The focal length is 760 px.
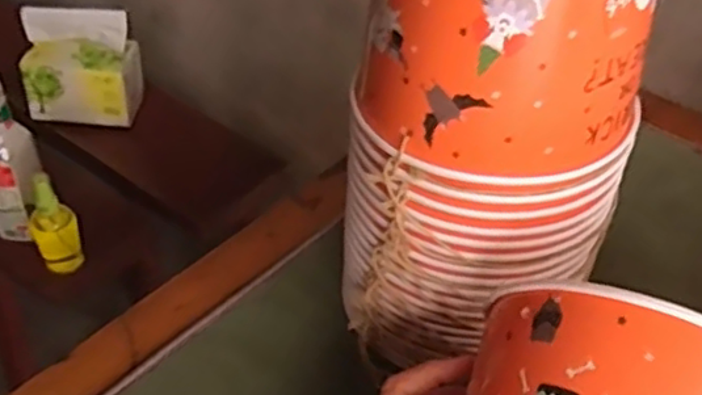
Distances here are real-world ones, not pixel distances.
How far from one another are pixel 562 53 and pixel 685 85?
18.90 inches

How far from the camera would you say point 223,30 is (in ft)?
3.979

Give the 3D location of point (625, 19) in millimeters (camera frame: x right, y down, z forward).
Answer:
(126, -80, 361)

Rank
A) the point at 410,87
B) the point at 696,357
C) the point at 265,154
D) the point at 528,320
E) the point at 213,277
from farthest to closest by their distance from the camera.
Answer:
the point at 265,154, the point at 213,277, the point at 410,87, the point at 528,320, the point at 696,357

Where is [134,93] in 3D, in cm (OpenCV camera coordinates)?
(-28.4, -13.3, 103.4)

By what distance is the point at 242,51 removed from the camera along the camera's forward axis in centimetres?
119.7

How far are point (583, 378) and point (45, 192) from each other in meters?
0.628

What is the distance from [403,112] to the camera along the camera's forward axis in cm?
39.3

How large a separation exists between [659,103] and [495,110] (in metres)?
0.459

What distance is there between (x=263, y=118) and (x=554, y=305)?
94.1cm

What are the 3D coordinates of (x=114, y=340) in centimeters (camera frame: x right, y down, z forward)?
(-16.2, 9.9, 51.9)

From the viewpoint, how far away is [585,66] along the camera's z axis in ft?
1.199

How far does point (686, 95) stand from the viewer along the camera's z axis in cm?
77.5

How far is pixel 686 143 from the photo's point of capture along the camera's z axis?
713mm

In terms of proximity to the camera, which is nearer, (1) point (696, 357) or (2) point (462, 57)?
(1) point (696, 357)

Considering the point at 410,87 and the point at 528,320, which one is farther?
the point at 410,87

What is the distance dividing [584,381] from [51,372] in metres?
0.357

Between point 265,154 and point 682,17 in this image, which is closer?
point 682,17

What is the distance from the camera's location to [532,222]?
411mm

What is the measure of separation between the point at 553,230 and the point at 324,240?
211mm

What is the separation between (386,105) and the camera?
403mm

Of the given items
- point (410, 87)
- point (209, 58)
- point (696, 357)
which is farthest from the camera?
point (209, 58)

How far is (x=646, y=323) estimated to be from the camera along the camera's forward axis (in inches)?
12.22
